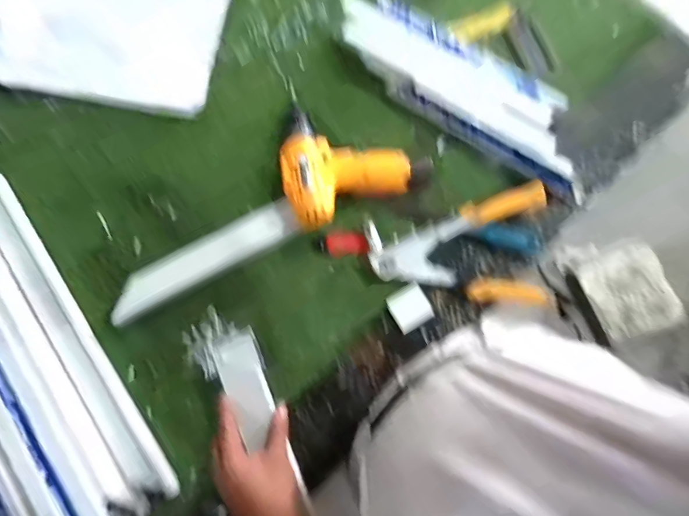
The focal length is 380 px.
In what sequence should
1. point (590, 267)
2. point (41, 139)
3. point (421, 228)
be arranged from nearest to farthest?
point (421, 228) < point (41, 139) < point (590, 267)

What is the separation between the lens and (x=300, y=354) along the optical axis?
1.706 feet

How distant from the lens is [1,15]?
1.865ft

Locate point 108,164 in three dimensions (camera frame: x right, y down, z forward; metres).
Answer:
(-0.360, -0.142, 0.573)

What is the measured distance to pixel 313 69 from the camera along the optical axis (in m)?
0.580

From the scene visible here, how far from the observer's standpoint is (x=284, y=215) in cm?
53.6

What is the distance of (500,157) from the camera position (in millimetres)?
529

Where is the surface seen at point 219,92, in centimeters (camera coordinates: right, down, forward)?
(-19.6, -25.9, 58.8)

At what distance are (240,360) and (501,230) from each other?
14.94 inches

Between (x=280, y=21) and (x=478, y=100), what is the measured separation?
0.334 m

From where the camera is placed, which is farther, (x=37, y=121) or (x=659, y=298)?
(x=659, y=298)

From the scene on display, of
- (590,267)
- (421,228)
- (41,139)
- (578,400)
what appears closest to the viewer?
(578,400)

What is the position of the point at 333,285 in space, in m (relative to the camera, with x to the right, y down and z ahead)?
(-0.015, 0.039, 0.531)

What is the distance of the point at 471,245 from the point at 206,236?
0.383 meters

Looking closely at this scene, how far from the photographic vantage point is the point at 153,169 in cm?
57.1

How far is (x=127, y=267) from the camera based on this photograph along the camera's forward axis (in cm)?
53.1

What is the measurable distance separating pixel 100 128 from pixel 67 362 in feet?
1.148

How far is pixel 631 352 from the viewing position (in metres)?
1.286

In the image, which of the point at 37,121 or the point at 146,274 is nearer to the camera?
the point at 146,274

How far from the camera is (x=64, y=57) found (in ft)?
1.983

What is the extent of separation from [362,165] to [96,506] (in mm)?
528

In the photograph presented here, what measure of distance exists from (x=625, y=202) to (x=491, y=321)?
1.083m

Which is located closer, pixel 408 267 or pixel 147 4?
pixel 408 267
